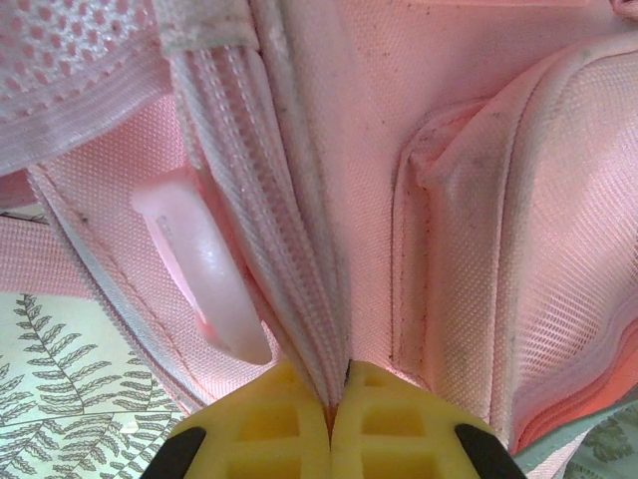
distance camera to pixel (203, 440): 6.1 cm
camera proximity pixel (85, 314) vs pixel (345, 379): pixel (345, 379)
pixel (265, 388) depth estimate: 7.7 cm
pixel (48, 424) depth value: 14.9 cm
camera-to-pixel (592, 441) distance: 62.5 cm
